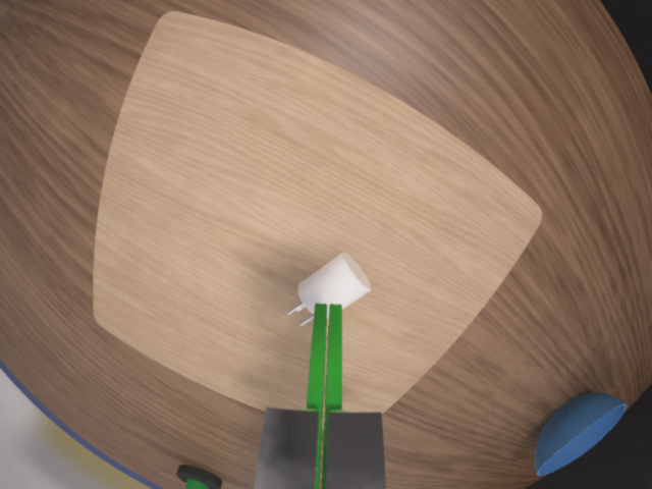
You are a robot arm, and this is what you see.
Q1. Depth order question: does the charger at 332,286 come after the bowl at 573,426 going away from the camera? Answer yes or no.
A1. No.

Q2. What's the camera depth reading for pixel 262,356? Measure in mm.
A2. 237

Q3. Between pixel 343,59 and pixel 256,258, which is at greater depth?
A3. pixel 256,258

